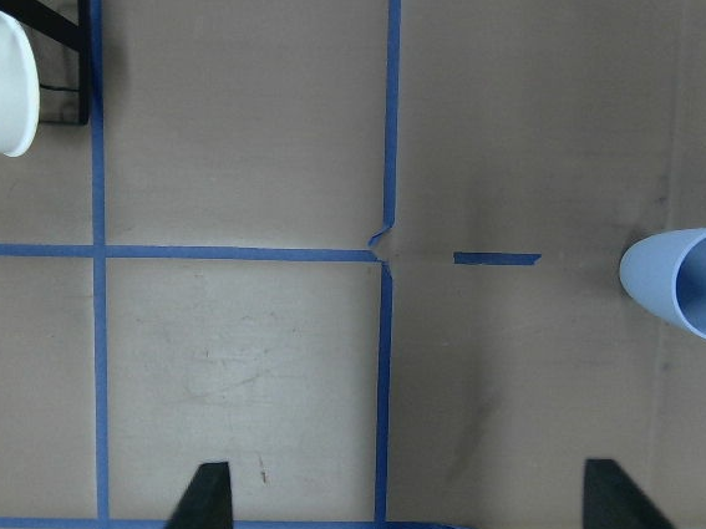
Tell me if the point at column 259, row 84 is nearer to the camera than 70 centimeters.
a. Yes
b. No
a
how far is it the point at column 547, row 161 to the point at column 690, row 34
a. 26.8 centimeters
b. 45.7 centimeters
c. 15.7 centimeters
c
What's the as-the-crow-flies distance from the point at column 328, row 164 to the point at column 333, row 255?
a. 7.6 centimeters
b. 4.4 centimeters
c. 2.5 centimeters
a
